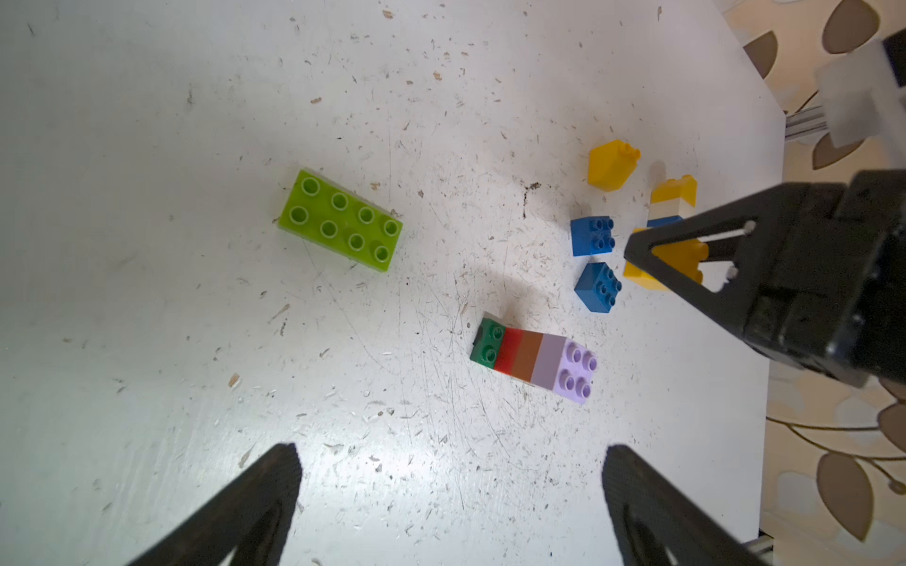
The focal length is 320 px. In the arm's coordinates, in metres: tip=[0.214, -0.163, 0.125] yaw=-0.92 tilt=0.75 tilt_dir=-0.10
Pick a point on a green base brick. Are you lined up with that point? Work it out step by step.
Green base brick: at (325, 215)
Spot straight below the gripper: (351, 382)
Gap right in the picture ≈ -0.019 m
Gap up in the picture ≈ 0.091 m
Picture right, in the arm's axes = (cos(yaw), sin(yaw)) = (cos(-0.92), sin(-0.92)) = (0.606, -0.796)
Picture up, in the arm's axes = (-sin(yaw), cos(yaw)) = (0.796, 0.606)
Move = gap right × picture right + gap up × picture up = -0.019 × (0.606, -0.796) + 0.091 × (0.796, 0.606) = (0.061, 0.070) m
Target = tip + move = (0.214, -0.163) + (0.061, 0.070) = (0.275, -0.093) m
Distance to move = √(0.061² + 0.070²) = 0.093 m
Lined up (within 0.02 m)? 0.093 ≥ 0.02, so no
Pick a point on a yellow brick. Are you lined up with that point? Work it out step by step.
Yellow brick: at (615, 158)
Spot straight below the gripper: (351, 382)
Gap right in the picture ≈ 0.222 m
Gap up in the picture ≈ 0.166 m
Picture right, in the arm's axes = (cos(yaw), sin(yaw)) = (cos(-0.92), sin(-0.92)) = (0.606, -0.796)
Picture up, in the arm's axes = (-sin(yaw), cos(yaw)) = (0.796, 0.606)
Move = gap right × picture right + gap up × picture up = 0.222 × (0.606, -0.796) + 0.166 × (0.796, 0.606) = (0.267, -0.076) m
Target = tip + move = (0.214, -0.163) + (0.267, -0.076) = (0.481, -0.239) m
Distance to move = √(0.267² + (-0.076)²) = 0.278 m
Lined up (within 0.02 m)? 0.278 ≥ 0.02, so no
